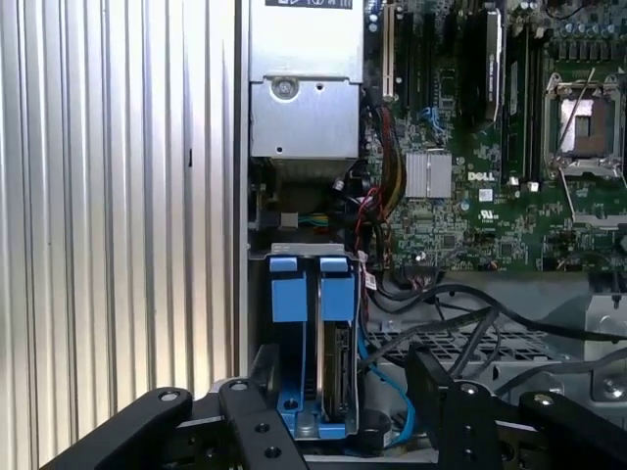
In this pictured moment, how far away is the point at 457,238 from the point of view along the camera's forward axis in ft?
1.235

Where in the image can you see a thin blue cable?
[409, 411]

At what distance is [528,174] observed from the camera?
36.2 centimetres

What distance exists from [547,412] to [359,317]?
0.161 metres

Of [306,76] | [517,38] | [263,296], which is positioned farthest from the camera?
[517,38]

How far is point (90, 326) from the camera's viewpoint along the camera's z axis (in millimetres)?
387

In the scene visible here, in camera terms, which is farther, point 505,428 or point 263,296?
point 263,296

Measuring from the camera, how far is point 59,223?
0.380 meters

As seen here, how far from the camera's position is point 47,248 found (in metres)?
0.382

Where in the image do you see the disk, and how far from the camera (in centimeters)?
[335, 372], 24.4 centimeters

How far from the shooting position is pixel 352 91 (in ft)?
0.737

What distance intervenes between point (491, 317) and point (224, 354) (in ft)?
0.907

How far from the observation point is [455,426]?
9.2 centimetres

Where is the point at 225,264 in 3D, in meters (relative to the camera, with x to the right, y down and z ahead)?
(-0.089, 0.025, 0.396)

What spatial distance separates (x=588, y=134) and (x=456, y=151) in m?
0.133

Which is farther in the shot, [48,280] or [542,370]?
[48,280]

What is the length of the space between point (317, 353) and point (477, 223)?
222mm

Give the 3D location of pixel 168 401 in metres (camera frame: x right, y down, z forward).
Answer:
(-0.038, 0.043, 0.102)

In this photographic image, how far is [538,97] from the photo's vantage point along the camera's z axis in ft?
1.198
